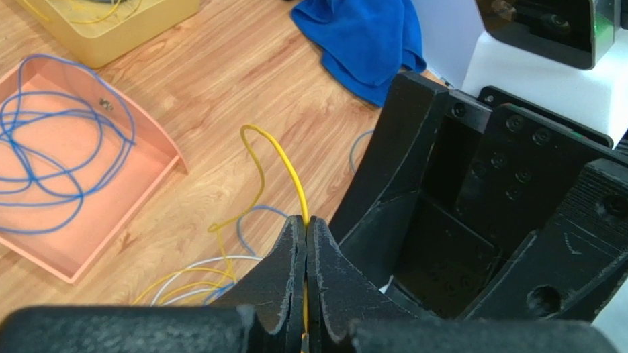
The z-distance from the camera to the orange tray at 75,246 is 420 millimetres.
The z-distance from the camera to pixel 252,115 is 557 millimetres.
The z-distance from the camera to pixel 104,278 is 420 millimetres.
